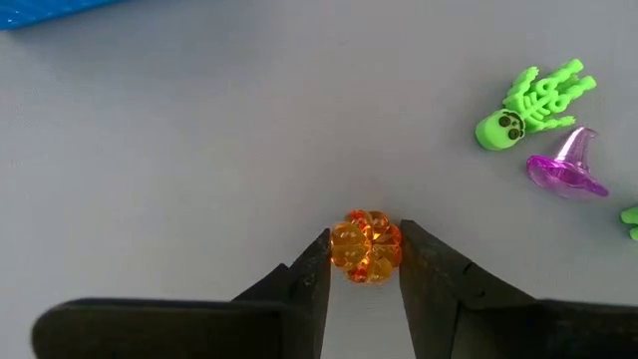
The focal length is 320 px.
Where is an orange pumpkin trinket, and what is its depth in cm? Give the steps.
Location: (366, 247)
Endpoints: (366, 210), (366, 282)
Span in the image = 282 − 210 = 72 px
Physical span ≈ 2.2 cm
Depth = focal length × physical span / span in the image = 320 × 2.2 / 72 = 9.8 cm
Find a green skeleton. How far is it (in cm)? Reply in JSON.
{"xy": [527, 105], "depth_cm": 9.5}
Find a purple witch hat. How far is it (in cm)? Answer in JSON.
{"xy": [568, 171], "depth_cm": 9.8}
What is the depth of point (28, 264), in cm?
12.3
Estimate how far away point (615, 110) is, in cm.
10.0
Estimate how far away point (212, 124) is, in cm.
11.4
